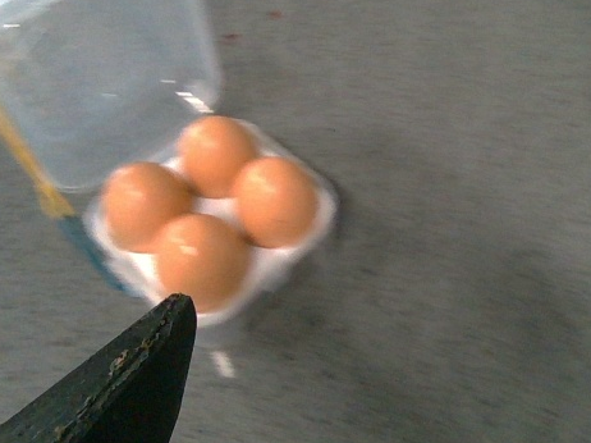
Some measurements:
> Give me the depth of the egg at x=145, y=195.
Approximately 23.8 centimetres
> Which direction, left or right, aligns the end effector with the egg at x=145, y=195?
Left
